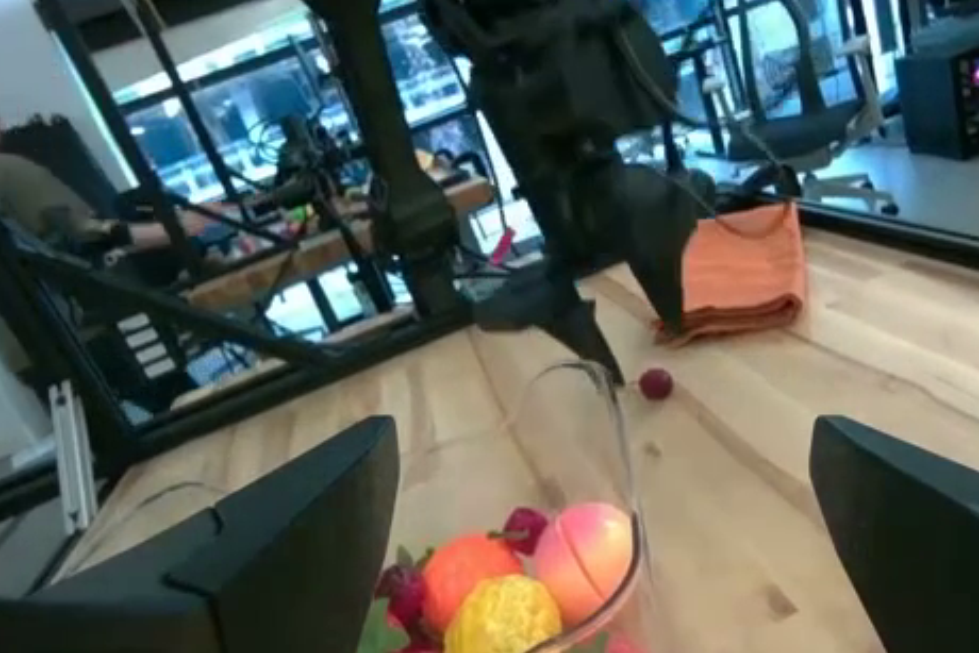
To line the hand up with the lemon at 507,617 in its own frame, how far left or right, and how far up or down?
Move the gripper 3.1 cm left and 14.7 cm down.
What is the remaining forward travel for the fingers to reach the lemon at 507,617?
Looks like 11.8 cm.
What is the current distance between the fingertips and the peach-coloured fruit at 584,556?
20.4 cm.
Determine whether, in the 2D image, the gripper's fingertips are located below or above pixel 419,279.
In the 2D image, the gripper's fingertips are below pixel 419,279.
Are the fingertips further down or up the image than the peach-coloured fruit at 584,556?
The fingertips are further up in the image.
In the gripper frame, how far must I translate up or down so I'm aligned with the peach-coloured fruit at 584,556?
Move 14.0 cm down.
